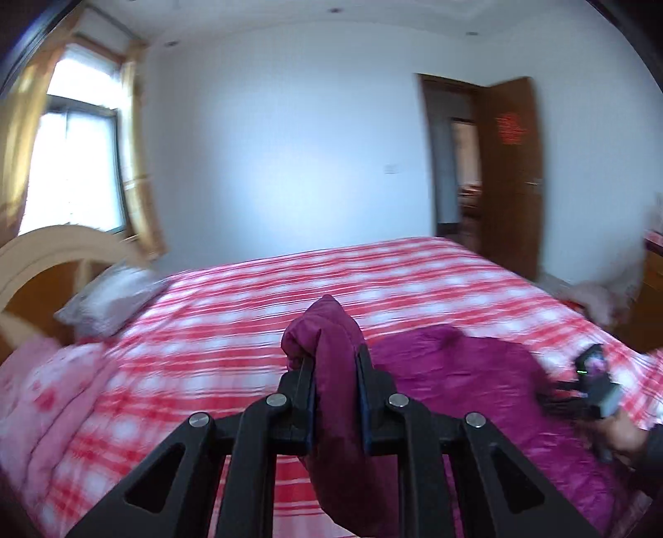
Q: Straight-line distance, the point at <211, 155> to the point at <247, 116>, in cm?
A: 45.3 centimetres
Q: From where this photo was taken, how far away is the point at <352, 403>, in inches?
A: 3.4 inches
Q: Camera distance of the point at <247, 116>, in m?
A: 1.745 metres
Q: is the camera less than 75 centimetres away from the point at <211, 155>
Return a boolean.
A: false
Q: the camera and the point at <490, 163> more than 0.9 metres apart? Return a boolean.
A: true
